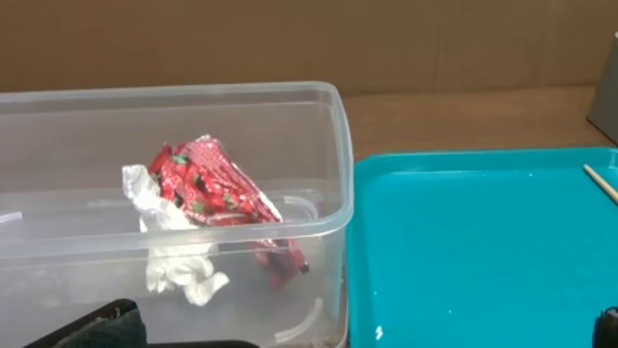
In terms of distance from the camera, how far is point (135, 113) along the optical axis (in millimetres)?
381

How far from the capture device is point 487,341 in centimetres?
27.5

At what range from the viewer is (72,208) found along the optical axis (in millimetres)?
419

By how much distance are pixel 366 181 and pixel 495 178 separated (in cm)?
12.2

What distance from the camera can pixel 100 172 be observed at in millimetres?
410

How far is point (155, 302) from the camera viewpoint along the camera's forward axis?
0.820 ft

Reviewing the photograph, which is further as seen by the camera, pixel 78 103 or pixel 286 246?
pixel 78 103

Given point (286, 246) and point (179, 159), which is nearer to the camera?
point (286, 246)

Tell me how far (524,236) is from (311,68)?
353 millimetres

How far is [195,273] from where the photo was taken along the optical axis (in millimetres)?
241

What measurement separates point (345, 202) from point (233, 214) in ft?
0.34

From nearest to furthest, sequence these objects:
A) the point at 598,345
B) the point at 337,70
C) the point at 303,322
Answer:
the point at 598,345 → the point at 303,322 → the point at 337,70

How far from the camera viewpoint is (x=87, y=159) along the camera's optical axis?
40.3 cm

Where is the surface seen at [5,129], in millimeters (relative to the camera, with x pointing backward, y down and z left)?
(-387, -35, 229)

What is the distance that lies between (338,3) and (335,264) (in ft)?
1.32

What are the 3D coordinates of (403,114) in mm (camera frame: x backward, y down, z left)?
(-557, -72, -115)

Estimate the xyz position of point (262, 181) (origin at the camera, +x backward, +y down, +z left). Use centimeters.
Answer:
(-41.4, 0.6, 3.9)

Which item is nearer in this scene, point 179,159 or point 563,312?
point 563,312

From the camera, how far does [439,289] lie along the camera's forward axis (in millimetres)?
312

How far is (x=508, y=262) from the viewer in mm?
328

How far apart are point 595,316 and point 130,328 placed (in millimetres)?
291

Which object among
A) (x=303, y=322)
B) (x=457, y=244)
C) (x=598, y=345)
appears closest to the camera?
(x=598, y=345)

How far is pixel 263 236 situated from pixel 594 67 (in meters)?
0.58
